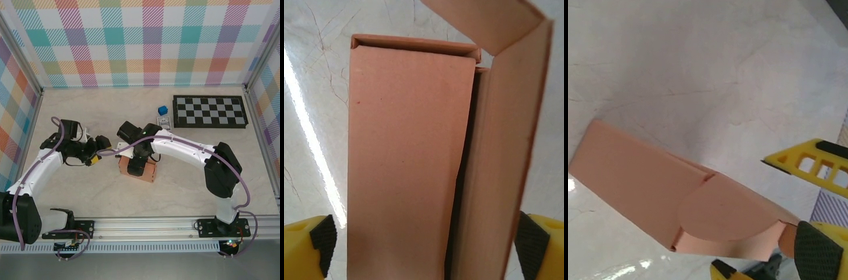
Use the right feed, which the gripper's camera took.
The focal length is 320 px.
Euclidean distance to the box at (654, 190) from fingertips	8.1 centimeters
